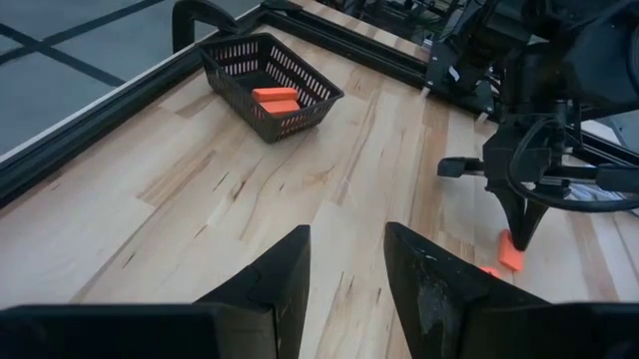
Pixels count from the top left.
From the gripper's fingertips, what is the position of the orange eraser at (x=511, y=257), in inches? Axes: x right, y down, z forward. (7.9, 2.5, 9.8)
